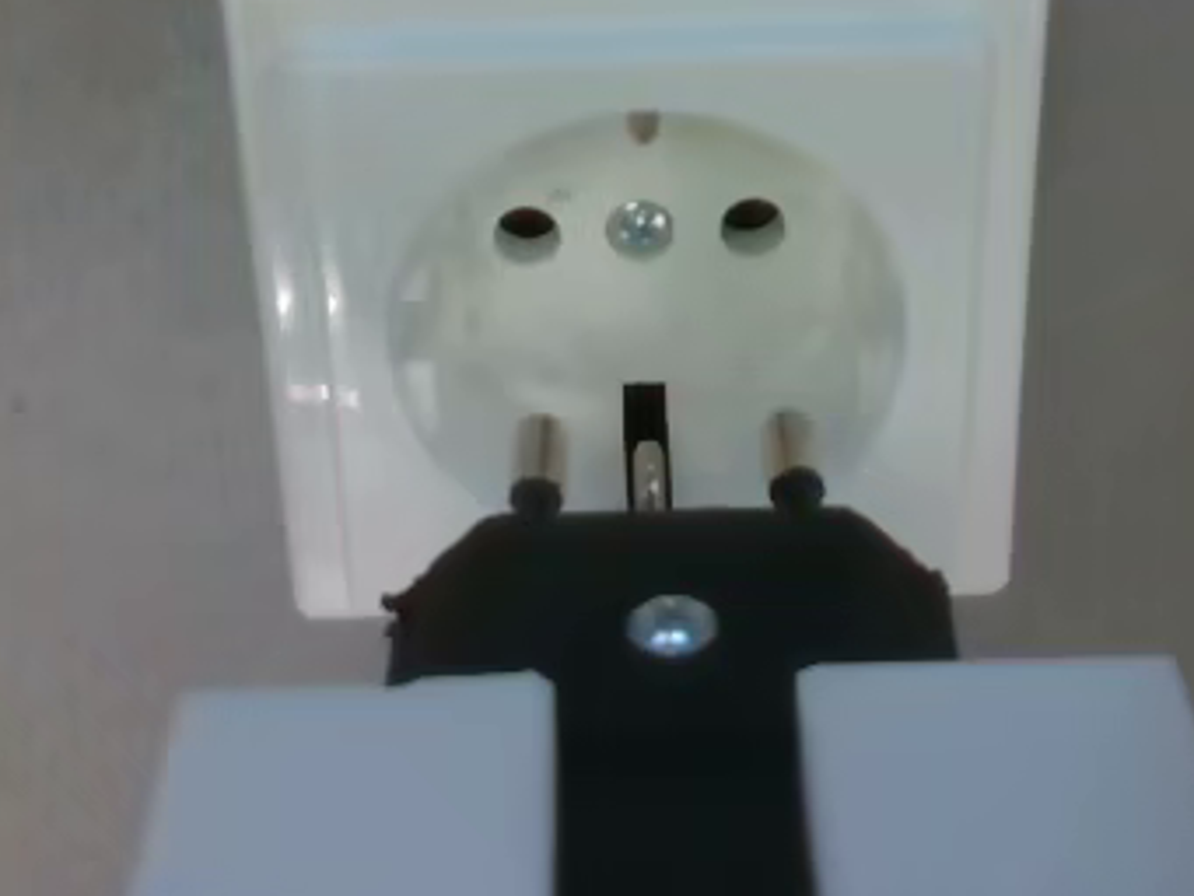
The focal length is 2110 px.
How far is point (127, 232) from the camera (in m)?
0.214
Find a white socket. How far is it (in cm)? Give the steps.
Position in the image: (635, 61)
Opposite edges: (245, 192), (1029, 166)
Size in the image = sqrt((1029 - 245)^2 + (192 - 166)^2) = 784 px
Physical size ≈ 5.9 cm
Distance from the camera = focal length * physical size / size in the image = 2110 * 5.9 / 784 = 15.9 cm
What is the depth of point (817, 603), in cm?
11.5
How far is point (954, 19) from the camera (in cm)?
15.3
